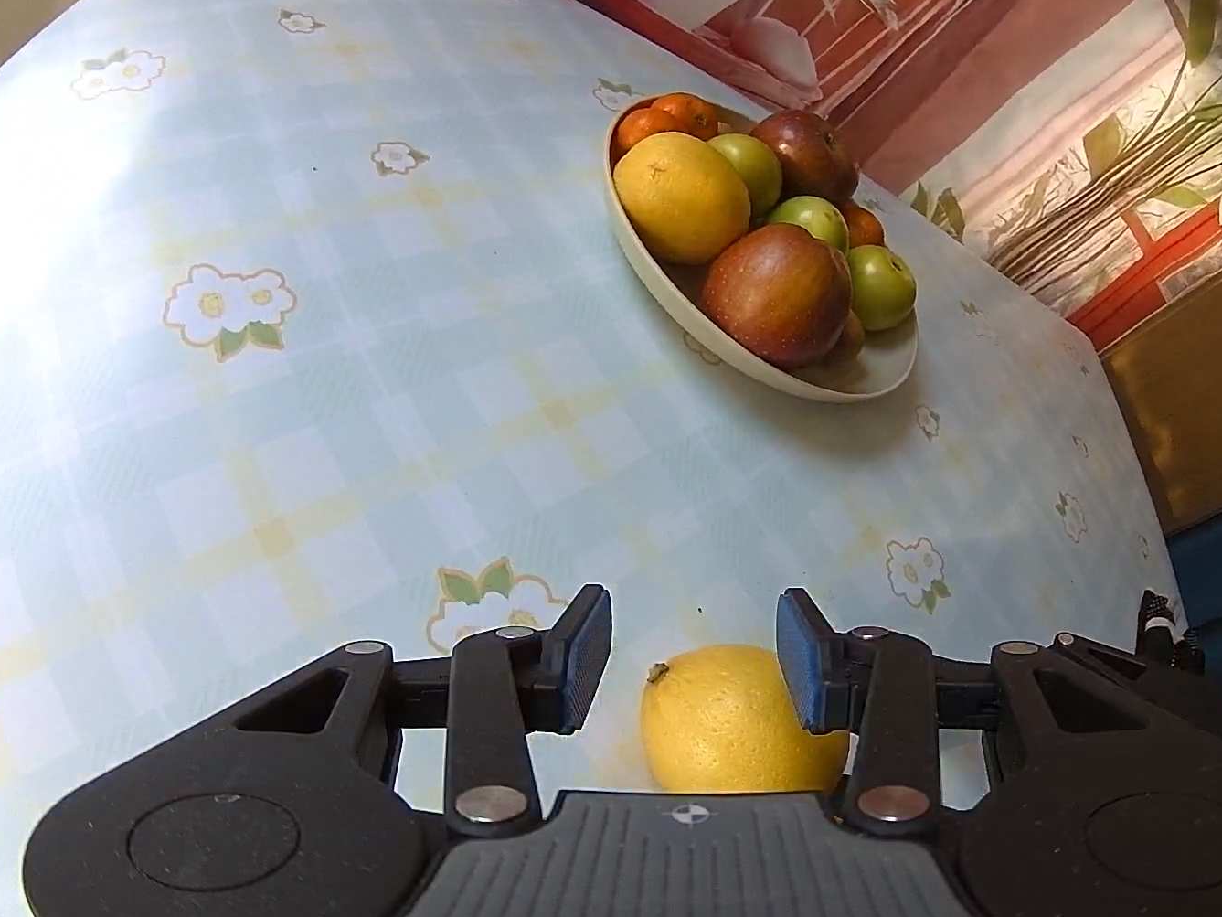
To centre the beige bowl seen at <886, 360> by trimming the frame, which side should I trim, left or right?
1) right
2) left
2
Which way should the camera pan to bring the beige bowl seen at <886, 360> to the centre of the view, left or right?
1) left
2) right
2
